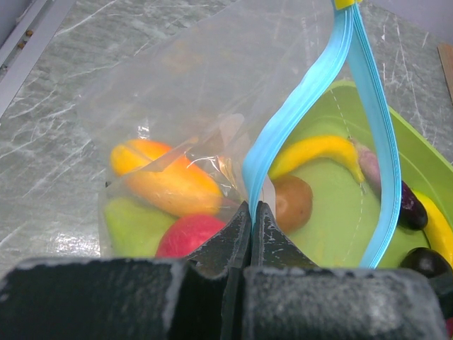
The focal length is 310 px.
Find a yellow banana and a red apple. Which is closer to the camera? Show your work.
Yellow banana: at (439, 231), depth ~ 45.2 cm
Red apple: at (195, 228), depth ~ 23.2 cm
Compare the depths: 23.2 < 45.2
Closer: red apple
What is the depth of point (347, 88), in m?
0.43
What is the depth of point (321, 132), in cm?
44.9
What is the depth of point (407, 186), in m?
0.45
